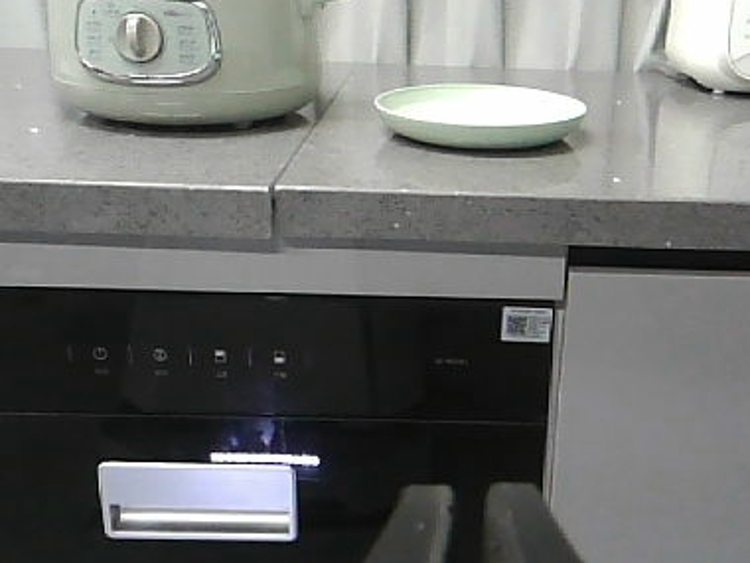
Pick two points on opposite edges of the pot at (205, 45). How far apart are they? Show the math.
Physical size ≈ 23.1 cm
Opposite edges: (48, 42), (317, 48)
Apparent size = √((317 − 48)² + (48 − 42)²) = 269 px
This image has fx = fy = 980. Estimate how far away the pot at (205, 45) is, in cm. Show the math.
Distance = focal length × physical size / apparent size = 980 × 23.1 / 269 = 84.2 cm
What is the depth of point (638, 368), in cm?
79.6
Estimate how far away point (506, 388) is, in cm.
80.7
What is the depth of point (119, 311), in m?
0.774
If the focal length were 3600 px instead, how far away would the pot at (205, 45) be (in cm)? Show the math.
Distance = focal length × physical size / apparent size = 3600 × 23.1 / 269 = 309.1 cm
